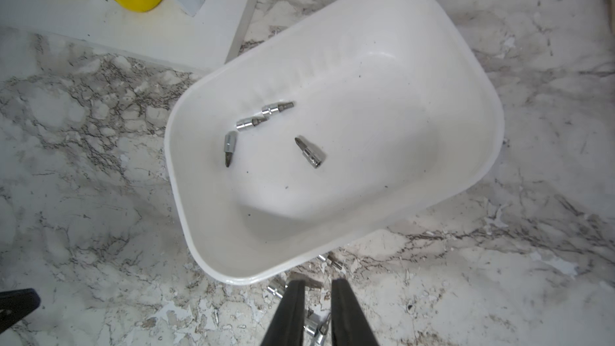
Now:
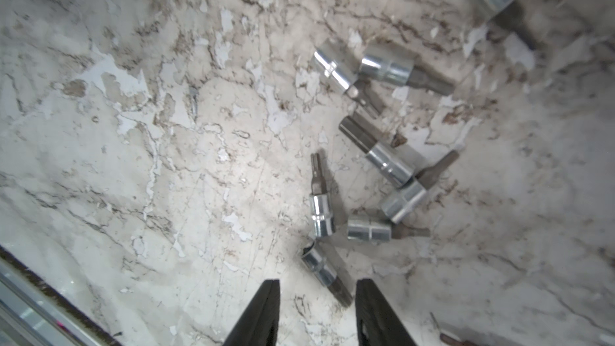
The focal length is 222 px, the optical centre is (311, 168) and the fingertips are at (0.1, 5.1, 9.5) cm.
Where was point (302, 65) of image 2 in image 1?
[264, 288]
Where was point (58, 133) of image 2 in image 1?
out of view
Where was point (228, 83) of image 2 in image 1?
[232, 303]
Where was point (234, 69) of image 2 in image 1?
[235, 295]
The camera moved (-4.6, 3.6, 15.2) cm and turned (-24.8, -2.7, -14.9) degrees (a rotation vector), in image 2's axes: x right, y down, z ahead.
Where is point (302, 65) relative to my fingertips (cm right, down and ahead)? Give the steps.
Same point in image 1: (264, 288)
Lens distortion: small, but non-square pixels can throw off triangulation
Estimated depth: about 9.4 cm
Right of the camera: about -0.4 cm
Down from the camera: about -4.1 cm
Offset = (right, down, depth) - fingertips = (-0.4, -4.1, 9.4) - (0.1, 5.1, 9.5) = (-0.5, -9.2, -0.1) cm
Would closing now pinch that exact spot? no
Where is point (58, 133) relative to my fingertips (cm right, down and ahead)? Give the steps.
Same point in image 1: out of view, so can't triangulate
Estimated depth: about 13.6 cm
Right of the camera: about -15.6 cm
Down from the camera: about -2.0 cm
Offset = (right, down, depth) - fingertips = (-15.6, -2.0, 13.6) - (0.1, 5.1, 9.5) = (-15.7, -7.1, 4.1) cm
Would closing now pinch that exact spot? no
